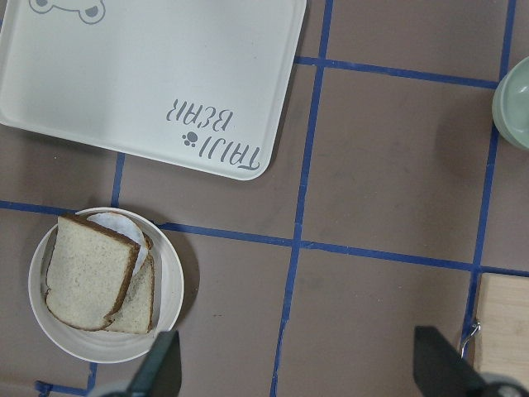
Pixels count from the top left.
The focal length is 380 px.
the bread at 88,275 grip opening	11 cm
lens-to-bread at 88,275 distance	47 cm
